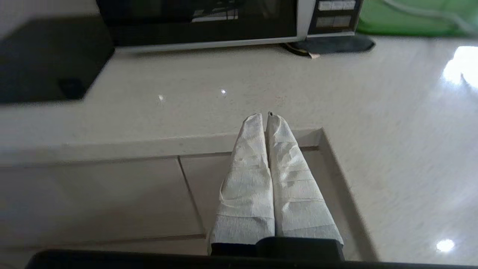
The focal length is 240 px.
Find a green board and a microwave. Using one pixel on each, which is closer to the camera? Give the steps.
Green board: pixel (382, 21), depth ≈ 54.3 cm
Microwave: pixel (151, 25), depth ≈ 44.4 cm
Comparison: 44.4 < 54.3
Closer to the camera: microwave
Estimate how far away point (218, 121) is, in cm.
35.8
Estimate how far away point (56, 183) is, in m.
0.379
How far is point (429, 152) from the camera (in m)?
0.310
